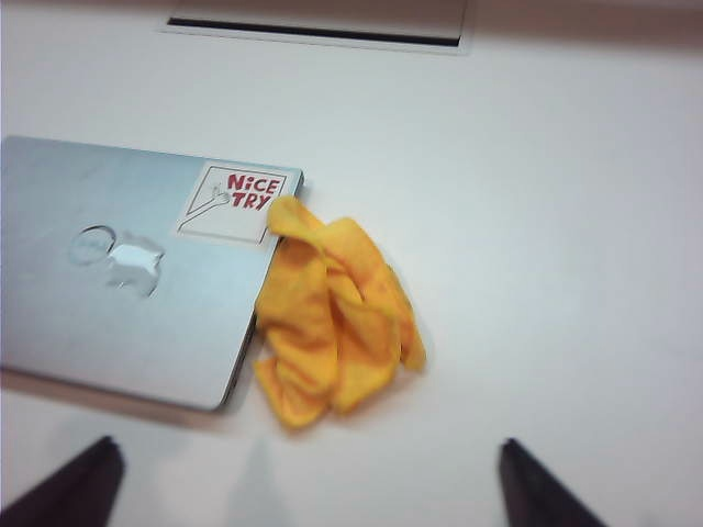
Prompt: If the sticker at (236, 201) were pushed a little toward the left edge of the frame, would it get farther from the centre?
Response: Yes

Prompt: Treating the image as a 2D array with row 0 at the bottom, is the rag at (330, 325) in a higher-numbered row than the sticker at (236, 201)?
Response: No

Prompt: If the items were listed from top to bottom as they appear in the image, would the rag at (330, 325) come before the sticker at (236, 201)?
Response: No

